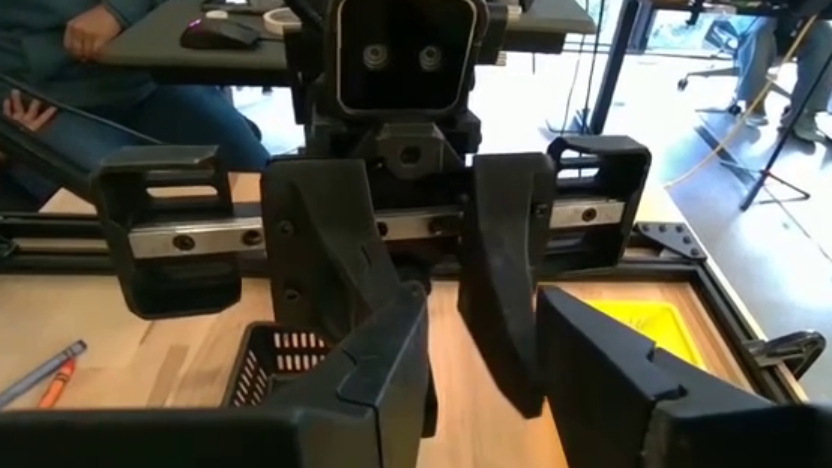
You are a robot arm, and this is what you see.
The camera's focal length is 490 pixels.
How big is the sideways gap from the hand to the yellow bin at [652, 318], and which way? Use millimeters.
171 right
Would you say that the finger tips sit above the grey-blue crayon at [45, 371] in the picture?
yes
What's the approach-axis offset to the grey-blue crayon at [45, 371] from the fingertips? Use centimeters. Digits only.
22.6
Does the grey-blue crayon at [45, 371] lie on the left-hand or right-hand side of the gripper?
left
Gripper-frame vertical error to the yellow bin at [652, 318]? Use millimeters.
172 down
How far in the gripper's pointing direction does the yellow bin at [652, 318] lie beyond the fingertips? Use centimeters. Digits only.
27.1
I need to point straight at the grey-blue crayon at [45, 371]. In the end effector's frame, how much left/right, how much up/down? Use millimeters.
332 left, then 195 down
